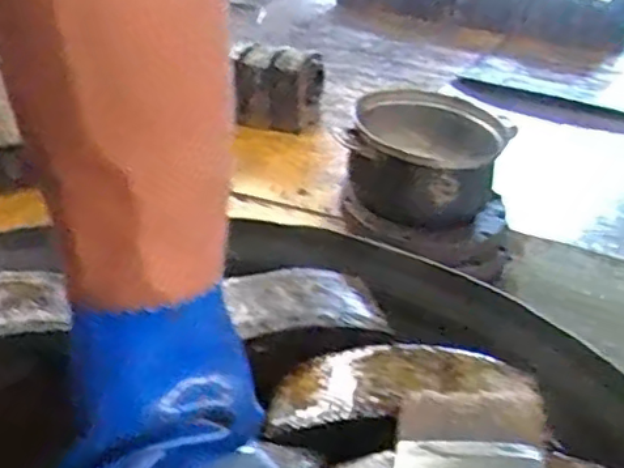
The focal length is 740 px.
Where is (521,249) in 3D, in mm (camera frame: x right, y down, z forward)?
(371, 27, 1296)

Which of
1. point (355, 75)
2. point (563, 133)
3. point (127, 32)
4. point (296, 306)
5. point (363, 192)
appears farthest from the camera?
point (355, 75)

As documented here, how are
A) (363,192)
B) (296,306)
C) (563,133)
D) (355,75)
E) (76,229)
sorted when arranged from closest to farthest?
(76,229) < (296,306) < (363,192) < (563,133) < (355,75)

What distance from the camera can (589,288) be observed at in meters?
1.246

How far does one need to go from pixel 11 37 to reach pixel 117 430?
0.153m

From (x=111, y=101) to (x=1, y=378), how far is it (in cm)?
33.9

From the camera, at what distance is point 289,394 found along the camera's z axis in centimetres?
43.6

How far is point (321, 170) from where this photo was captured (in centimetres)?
167.2

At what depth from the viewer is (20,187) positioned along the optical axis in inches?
62.81

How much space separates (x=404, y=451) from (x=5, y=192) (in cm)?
145.0

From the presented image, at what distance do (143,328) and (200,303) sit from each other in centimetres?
2.4

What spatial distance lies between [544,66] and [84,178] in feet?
8.219

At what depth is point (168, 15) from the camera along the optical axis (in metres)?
0.245

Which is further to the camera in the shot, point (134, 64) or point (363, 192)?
point (363, 192)

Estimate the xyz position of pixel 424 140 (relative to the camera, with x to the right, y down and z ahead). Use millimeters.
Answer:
(187, -156, 1223)

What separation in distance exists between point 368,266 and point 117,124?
1.054ft

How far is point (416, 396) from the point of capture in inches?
15.68

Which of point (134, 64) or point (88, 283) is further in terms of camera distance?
point (88, 283)

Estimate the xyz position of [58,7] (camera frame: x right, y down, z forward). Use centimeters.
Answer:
(-7.6, -6.8, 22.7)

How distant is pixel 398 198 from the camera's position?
3.659ft

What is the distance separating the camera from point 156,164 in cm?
26.6

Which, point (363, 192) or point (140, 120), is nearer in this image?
point (140, 120)

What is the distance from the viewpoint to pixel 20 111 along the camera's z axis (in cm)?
26.5
